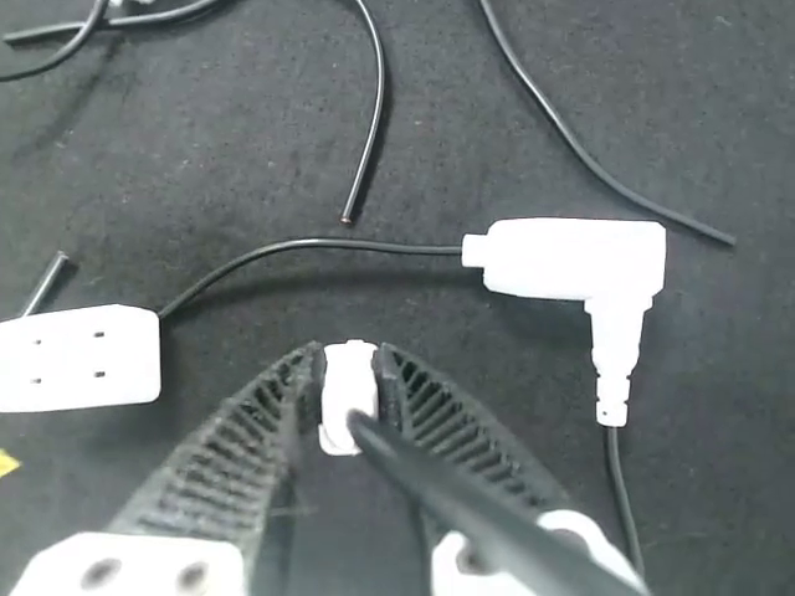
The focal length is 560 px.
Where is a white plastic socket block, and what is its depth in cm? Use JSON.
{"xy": [83, 356], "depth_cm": 16.7}
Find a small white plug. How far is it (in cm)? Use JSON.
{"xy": [603, 263], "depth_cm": 16.0}
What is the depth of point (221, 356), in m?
0.188
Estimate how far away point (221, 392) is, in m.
0.185
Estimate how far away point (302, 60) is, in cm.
20.9
